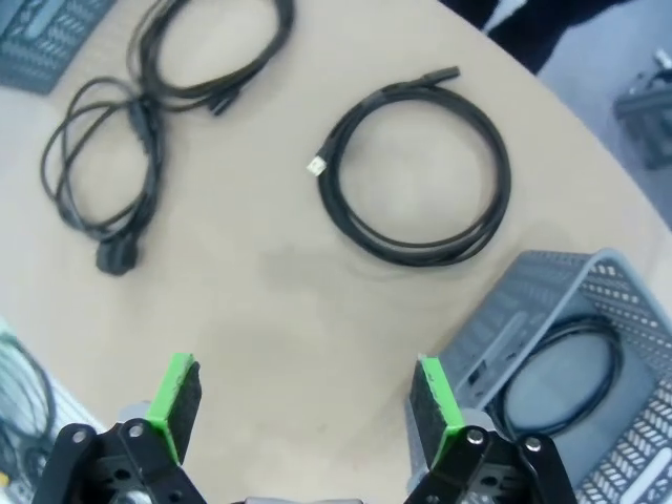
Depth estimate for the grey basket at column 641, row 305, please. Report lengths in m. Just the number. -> 0.225
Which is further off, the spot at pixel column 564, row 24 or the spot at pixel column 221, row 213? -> spot at pixel column 564, row 24
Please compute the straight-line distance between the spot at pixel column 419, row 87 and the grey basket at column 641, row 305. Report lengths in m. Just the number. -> 0.258
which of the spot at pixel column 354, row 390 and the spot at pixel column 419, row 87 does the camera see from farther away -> spot at pixel column 354, row 390
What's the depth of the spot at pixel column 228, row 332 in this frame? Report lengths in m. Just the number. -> 0.352
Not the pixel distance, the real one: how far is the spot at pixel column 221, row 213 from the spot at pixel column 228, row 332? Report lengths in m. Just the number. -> 0.112
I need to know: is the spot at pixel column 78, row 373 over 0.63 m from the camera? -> no
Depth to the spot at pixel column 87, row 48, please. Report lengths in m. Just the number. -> 0.323
